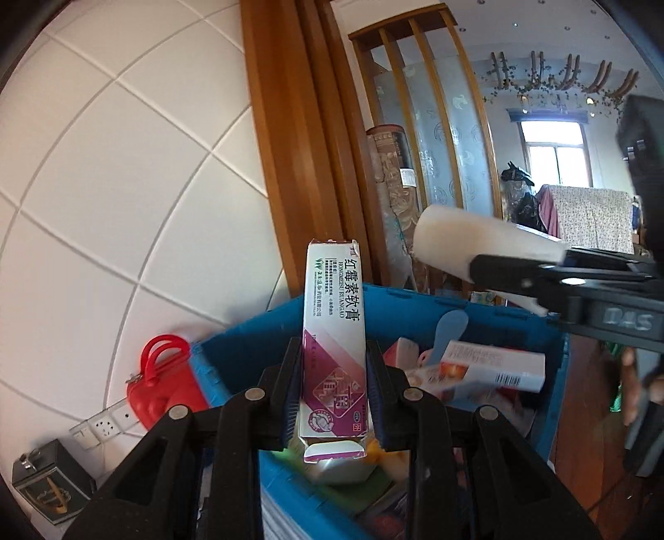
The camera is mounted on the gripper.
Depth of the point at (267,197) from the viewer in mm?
767 mm

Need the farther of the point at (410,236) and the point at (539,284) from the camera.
the point at (410,236)

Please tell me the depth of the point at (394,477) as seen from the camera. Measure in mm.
186 mm

